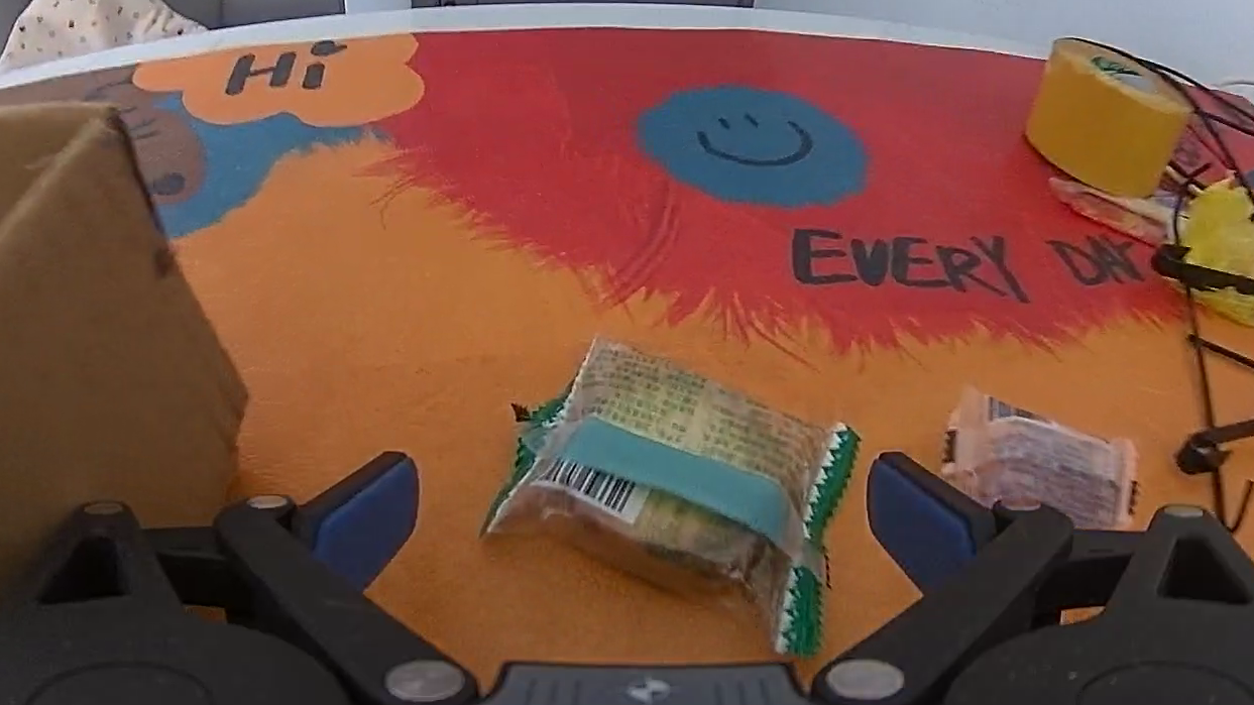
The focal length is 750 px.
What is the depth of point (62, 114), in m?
0.096
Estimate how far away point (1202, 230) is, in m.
0.248
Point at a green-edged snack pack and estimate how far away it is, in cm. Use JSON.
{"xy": [684, 482], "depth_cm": 15.2}
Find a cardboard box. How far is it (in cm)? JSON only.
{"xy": [62, 373], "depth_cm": 8.4}
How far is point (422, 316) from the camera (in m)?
0.208
